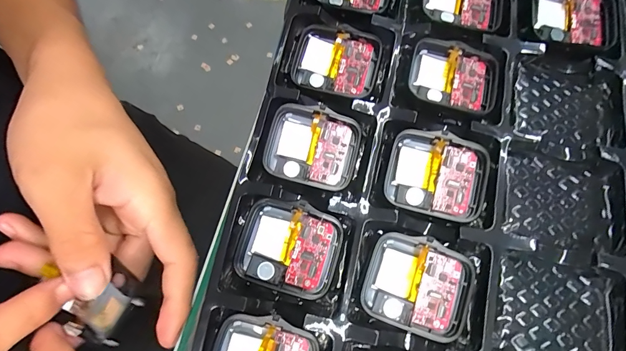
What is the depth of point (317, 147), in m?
0.168
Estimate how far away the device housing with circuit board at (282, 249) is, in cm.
15.7
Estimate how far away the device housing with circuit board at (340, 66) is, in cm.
18.5
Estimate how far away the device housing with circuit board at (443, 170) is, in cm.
16.2
